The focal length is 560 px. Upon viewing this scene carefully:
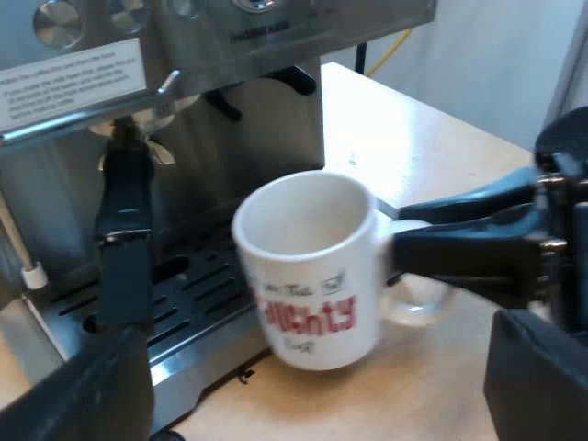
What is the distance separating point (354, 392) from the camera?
41.4 cm

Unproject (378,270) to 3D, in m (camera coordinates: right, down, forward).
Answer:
(0.043, 0.020, 0.312)

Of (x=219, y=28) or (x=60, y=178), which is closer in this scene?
(x=219, y=28)

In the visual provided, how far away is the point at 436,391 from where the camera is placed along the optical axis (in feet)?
1.371

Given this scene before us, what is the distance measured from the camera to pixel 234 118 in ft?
1.207

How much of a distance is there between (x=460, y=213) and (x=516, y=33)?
3.887 ft

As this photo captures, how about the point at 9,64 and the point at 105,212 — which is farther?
the point at 105,212

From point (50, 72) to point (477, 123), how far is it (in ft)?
4.550

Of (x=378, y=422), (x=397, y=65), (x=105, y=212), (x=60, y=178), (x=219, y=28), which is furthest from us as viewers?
(x=397, y=65)

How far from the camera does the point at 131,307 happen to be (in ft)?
0.695

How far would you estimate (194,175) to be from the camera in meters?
0.445

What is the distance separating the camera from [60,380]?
91mm

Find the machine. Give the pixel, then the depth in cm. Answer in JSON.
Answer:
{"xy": [266, 119], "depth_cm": 47.2}

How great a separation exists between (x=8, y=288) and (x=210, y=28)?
0.797 feet

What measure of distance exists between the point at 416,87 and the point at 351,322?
1356mm

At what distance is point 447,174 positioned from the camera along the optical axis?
2.145 feet

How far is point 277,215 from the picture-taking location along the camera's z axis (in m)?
0.344

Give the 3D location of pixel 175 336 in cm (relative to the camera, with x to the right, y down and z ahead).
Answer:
(-8.5, 6.9, 37.5)
